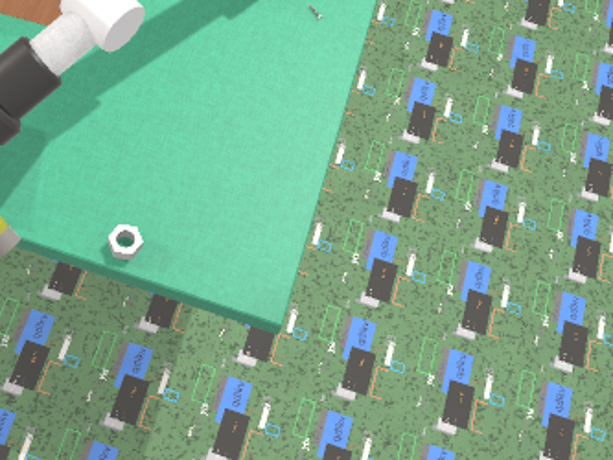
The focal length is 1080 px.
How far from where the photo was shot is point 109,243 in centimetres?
114.2

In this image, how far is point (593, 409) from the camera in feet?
6.215

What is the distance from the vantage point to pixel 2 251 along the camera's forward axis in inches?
38.85

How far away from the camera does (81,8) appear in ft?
3.093

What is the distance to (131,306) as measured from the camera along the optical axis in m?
1.808

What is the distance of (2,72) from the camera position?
3.081 feet
